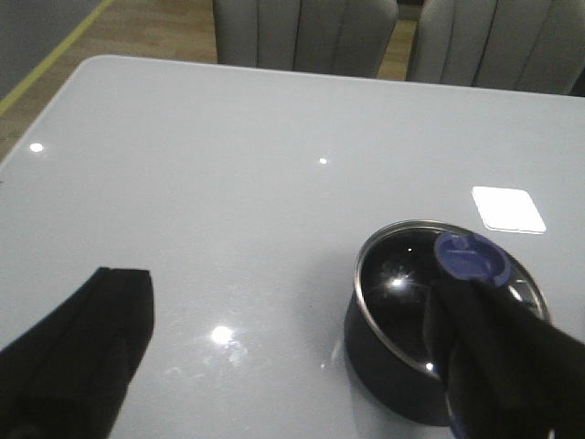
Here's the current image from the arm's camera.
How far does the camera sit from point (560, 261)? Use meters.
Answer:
0.560 m, roughly.
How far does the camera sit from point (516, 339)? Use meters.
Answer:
0.084 m, roughly.
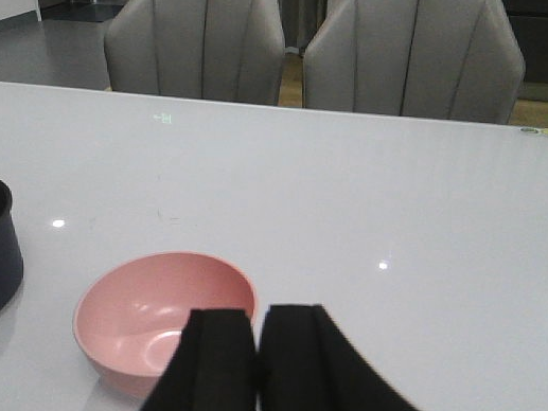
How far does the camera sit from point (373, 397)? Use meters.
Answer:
0.079 m, roughly.
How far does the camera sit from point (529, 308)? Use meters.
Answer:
0.488 m, roughly.
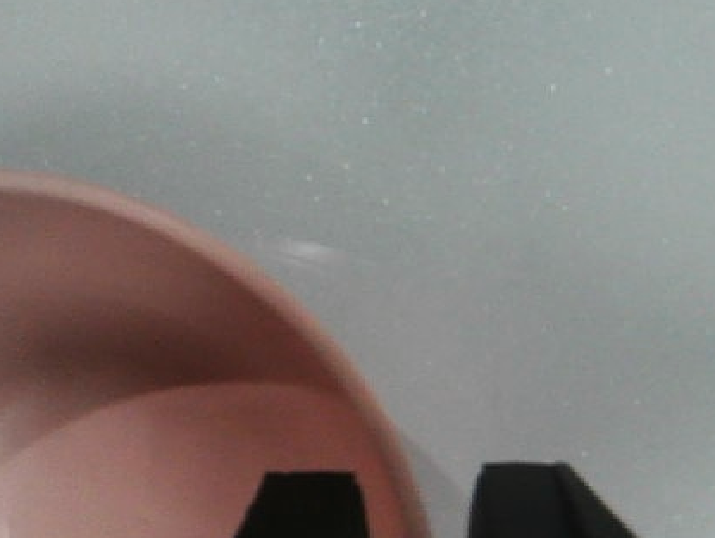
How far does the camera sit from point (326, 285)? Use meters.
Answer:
0.183 m, roughly.
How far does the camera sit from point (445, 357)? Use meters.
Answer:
0.177 m, roughly.
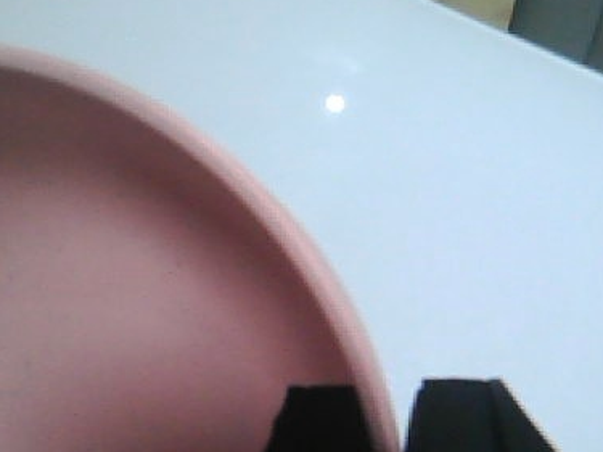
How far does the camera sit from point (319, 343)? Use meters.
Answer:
0.142 m, roughly.
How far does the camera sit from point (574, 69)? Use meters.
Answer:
0.666 m, roughly.
